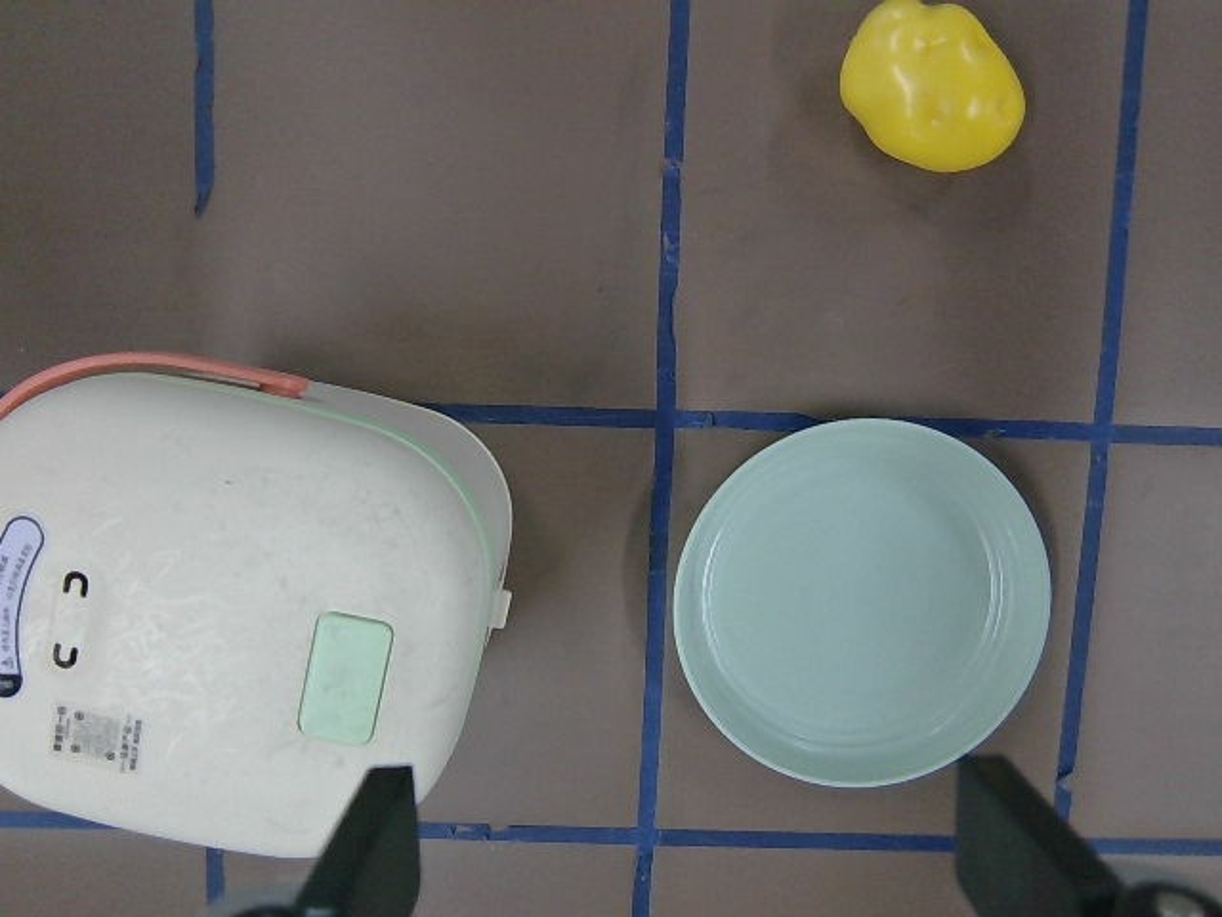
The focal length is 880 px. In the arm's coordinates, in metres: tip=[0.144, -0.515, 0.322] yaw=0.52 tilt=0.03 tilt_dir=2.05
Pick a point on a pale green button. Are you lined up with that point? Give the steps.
Pale green button: pixel (350, 654)
Where the gripper would land: (638, 527)
Gap right in the picture ~ -0.104 m
Gap up in the picture ~ -0.017 m
Picture right, in the arm's axes = (cos(yaw), sin(yaw)) = (cos(0.52), sin(0.52)) = (0.868, 0.497)
Picture up, in the arm's axes = (-sin(yaw), cos(yaw)) = (-0.497, 0.868)
Move = gap right * picture right + gap up * picture up = -0.104 * (0.868, 0.497) + (-0.017) * (-0.497, 0.868) = (-0.082, -0.066) m
New position = tip + move = (0.144, -0.515) + (-0.082, -0.066) = (0.062, -0.581) m
Distance to move = sqrt((-0.082)**2 + (-0.066)**2) = 0.105 m
Lined up (within 0.02 m)? 0.105 >= 0.02, so no
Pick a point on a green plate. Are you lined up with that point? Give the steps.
Green plate: pixel (863, 591)
Where the gripper would land: (638, 527)
Gap right in the picture ~ 0.123 m
Gap up in the picture ~ -0.036 m
Picture right, in the arm's axes = (cos(yaw), sin(yaw)) = (cos(0.52), sin(0.52)) = (0.868, 0.497)
Picture up, in the arm's axes = (-sin(yaw), cos(yaw)) = (-0.497, 0.868)
Move = gap right * picture right + gap up * picture up = 0.123 * (0.868, 0.497) + (-0.036) * (-0.497, 0.868) = (0.125, 0.030) m
New position = tip + move = (0.144, -0.515) + (0.125, 0.030) = (0.269, -0.485) m
Distance to move = sqrt(0.125**2 + 0.030**2) = 0.129 m
Lined up (within 0.02 m)? 0.129 >= 0.02, so no
